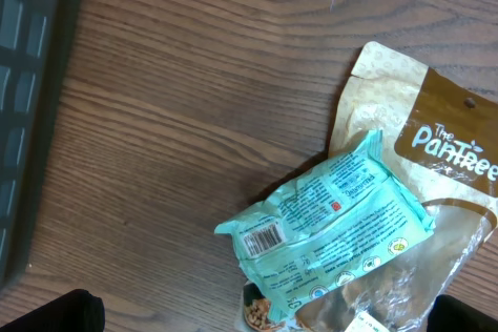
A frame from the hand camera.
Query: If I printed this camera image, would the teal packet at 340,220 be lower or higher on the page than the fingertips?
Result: higher
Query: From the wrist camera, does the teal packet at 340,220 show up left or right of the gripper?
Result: right
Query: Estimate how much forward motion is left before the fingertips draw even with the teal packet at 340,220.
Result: 11.4 centimetres
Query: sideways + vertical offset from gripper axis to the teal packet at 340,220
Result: 5.0 centimetres to the right, 3.9 centimetres down
